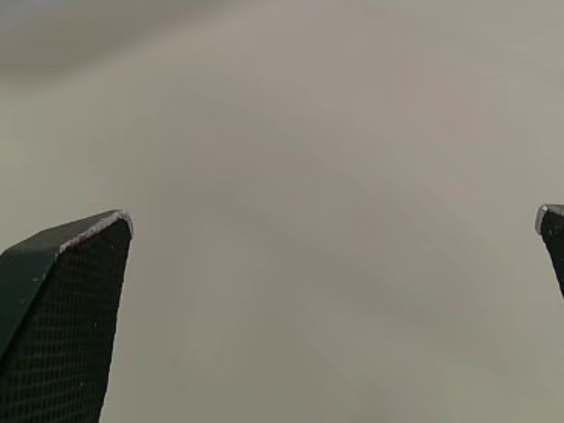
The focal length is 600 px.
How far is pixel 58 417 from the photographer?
0.234 ft

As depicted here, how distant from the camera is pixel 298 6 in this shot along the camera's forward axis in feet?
0.90

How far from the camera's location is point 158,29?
0.26m

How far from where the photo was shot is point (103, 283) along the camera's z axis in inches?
3.49

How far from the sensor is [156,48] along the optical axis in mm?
247

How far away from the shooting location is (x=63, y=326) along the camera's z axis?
73 mm

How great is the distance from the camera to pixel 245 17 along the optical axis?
26.6 centimetres

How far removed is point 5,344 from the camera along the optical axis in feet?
0.20

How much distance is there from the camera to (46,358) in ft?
0.22
